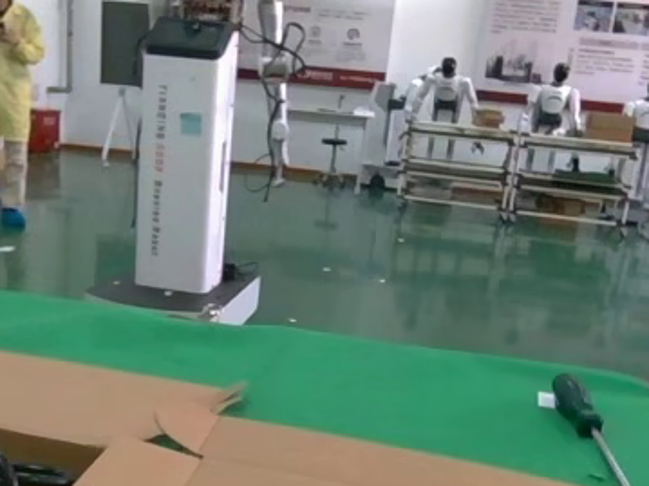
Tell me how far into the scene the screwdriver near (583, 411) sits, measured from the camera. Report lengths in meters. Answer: About 0.64 metres from the camera.
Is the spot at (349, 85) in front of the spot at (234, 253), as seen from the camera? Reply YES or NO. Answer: NO.
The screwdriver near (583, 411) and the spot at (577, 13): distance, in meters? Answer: Best guess: 6.37 metres.
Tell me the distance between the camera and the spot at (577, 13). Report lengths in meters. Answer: Depth: 6.33 metres.
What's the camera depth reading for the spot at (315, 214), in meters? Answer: It's 5.60 metres away.
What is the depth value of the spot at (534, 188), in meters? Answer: Around 6.07 metres.
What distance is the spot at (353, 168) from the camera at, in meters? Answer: I'd say 6.67 metres.
